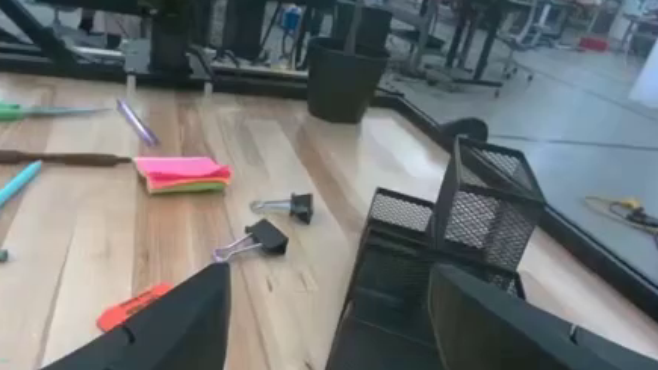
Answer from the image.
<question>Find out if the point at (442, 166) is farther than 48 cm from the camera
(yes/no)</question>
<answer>Yes</answer>
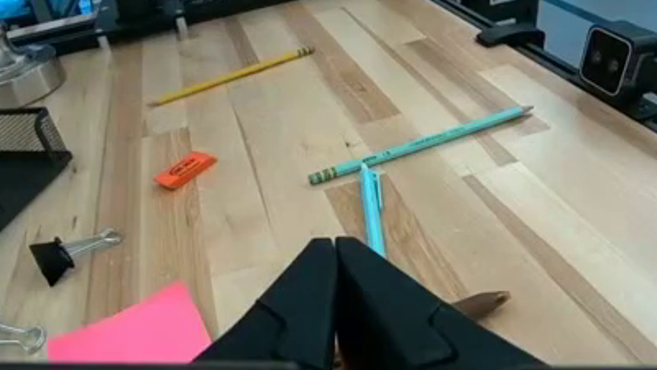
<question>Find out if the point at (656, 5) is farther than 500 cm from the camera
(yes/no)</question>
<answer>No</answer>
